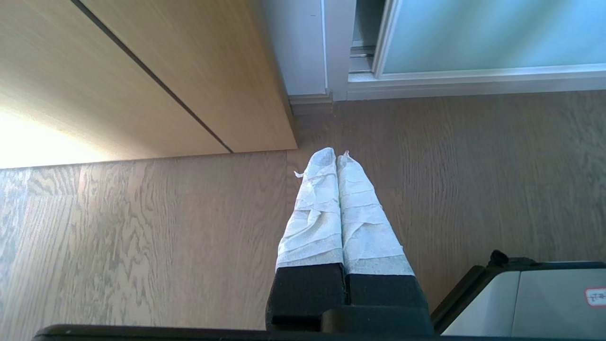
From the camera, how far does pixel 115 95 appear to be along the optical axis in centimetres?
45.6

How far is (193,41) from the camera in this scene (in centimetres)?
35.1

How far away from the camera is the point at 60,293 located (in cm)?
71.9

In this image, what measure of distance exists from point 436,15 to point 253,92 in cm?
34.3

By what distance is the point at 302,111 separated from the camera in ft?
2.53

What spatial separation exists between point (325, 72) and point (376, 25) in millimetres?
139

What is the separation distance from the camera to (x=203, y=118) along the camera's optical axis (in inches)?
21.68

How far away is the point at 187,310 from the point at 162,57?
0.55m

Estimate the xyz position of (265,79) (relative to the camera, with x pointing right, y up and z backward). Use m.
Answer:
(-0.052, 0.133, -0.435)

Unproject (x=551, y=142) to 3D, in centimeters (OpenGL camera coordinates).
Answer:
(59.0, 7.6, -72.6)

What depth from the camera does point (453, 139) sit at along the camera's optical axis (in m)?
0.74

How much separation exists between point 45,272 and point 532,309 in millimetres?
983

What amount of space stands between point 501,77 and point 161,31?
0.71 metres

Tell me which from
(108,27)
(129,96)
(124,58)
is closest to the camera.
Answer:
(108,27)

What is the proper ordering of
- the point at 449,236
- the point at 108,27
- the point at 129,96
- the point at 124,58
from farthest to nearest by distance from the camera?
the point at 449,236
the point at 129,96
the point at 124,58
the point at 108,27

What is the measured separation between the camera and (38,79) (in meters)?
0.41

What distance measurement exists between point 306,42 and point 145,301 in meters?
0.65

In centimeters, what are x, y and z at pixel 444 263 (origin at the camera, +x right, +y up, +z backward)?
(31.6, -19.7, -68.2)

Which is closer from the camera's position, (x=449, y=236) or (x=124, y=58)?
(x=124, y=58)

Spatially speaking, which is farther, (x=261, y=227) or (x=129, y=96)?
(x=261, y=227)

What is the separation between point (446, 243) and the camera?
693 millimetres

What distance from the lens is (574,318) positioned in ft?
1.35

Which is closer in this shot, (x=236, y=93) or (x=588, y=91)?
(x=236, y=93)
